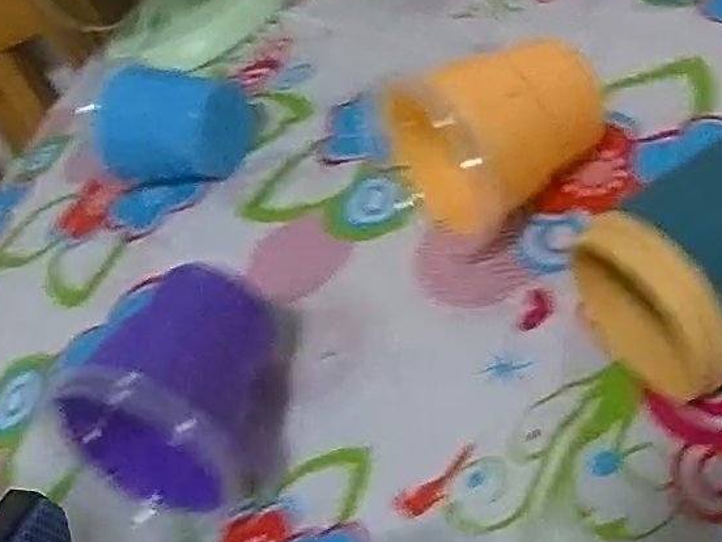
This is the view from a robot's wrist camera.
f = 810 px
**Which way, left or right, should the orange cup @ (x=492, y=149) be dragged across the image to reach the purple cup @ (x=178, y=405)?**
Left

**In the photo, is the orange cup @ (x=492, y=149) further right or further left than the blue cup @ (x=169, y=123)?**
Right

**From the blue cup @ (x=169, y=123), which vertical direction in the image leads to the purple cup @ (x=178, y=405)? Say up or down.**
Down

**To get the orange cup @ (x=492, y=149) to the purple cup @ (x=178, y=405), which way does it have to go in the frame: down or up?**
Down

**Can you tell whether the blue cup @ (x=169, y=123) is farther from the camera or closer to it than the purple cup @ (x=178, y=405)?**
Farther

